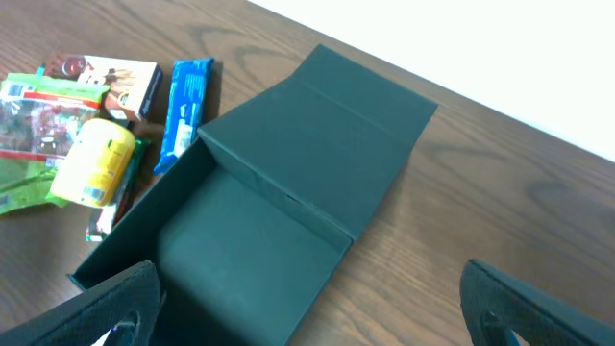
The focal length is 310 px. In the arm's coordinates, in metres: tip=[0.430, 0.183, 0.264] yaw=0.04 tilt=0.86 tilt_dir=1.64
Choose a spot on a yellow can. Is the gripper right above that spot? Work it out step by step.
Yellow can: at (90, 172)
Where the gripper would land: (310, 305)
Offset right in the image ≈ -0.234 m
Offset up in the image ≈ 0.124 m
Image right, in the arm's axes = (cos(yaw), sin(yaw)) = (cos(0.04), sin(0.04)) = (0.999, 0.040)
Image up, in the arm's axes = (-sin(yaw), cos(yaw)) = (-0.040, 0.999)
Move = offset right · image right + offset up · image up = -0.234 · (0.999, 0.040) + 0.124 · (-0.040, 0.999) = (-0.239, 0.115) m
New position = tip + move = (0.430, 0.183) + (-0.239, 0.115) = (0.191, 0.298) m
Distance to move = √((-0.239)² + 0.115²) = 0.265 m
Lined up (within 0.02 m)? 0.265 ≥ 0.02, so no
